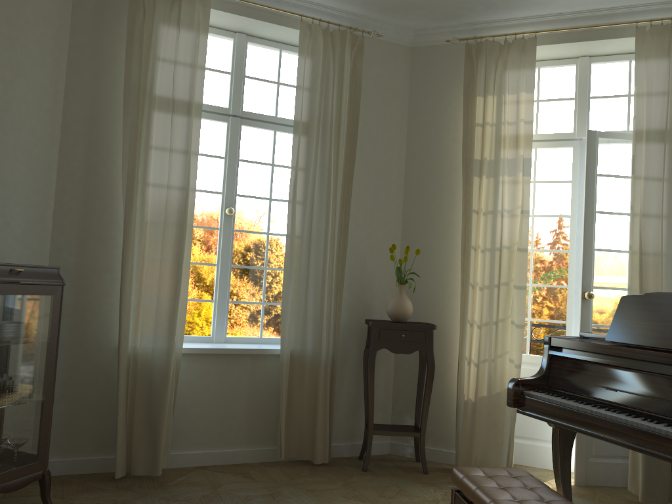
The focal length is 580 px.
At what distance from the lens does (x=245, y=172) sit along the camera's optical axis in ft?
15.7

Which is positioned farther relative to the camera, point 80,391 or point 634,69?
point 634,69

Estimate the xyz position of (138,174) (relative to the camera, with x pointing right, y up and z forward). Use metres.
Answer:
(-1.36, 0.53, 4.02)

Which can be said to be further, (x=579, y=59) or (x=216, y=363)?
(x=579, y=59)

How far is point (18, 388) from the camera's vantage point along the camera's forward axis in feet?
10.1

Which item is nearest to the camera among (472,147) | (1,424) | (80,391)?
(1,424)

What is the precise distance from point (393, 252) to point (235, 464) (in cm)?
210

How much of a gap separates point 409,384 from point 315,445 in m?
0.96

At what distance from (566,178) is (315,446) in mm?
2967

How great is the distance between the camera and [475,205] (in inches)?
181

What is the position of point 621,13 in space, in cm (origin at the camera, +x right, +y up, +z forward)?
(217, 181, 442)

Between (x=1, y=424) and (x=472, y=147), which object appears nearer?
(x=1, y=424)

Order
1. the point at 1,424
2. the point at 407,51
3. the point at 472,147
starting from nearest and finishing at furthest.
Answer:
the point at 1,424 < the point at 472,147 < the point at 407,51

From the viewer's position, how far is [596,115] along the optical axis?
479 centimetres

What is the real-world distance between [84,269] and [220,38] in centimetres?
215

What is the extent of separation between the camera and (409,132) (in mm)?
5032

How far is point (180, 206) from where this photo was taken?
13.2 feet

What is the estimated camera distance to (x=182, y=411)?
4.22 meters

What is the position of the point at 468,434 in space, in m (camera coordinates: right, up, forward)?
(1.01, -1.40, 4.46)

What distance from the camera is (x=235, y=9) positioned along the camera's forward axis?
4473 millimetres

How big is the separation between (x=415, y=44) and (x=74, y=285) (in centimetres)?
338

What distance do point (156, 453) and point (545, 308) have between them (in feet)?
10.5

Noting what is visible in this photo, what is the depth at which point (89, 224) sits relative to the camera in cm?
401
